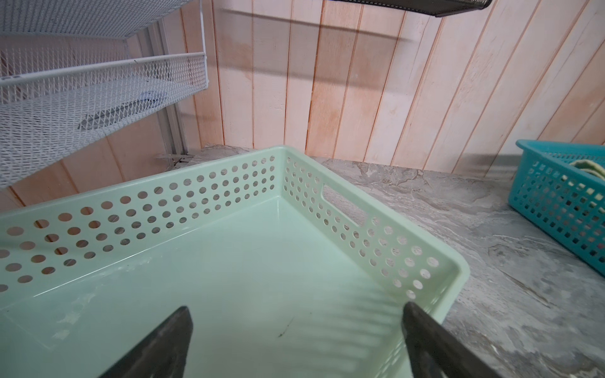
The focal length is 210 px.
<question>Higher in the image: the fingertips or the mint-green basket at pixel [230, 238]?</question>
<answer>The mint-green basket at pixel [230, 238]</answer>
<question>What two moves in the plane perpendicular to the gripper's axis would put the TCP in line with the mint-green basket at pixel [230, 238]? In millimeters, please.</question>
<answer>Left by 83 millimeters, down by 83 millimeters</answer>
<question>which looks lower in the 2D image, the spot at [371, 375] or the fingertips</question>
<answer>The spot at [371, 375]</answer>
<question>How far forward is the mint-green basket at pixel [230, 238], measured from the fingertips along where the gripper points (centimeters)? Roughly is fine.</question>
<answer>Roughly 16 centimeters</answer>
